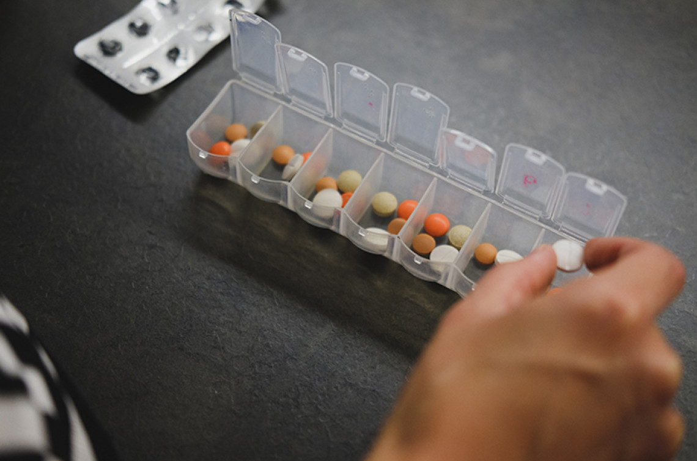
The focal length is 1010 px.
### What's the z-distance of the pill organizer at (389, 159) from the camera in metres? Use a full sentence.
The photo places the pill organizer at (389, 159) at a depth of 0.349m.

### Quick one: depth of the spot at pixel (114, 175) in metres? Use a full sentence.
The z-distance from the camera to the spot at pixel (114, 175) is 0.360m.

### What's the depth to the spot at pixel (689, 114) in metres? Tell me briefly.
The scene depth at the spot at pixel (689, 114) is 0.379m.

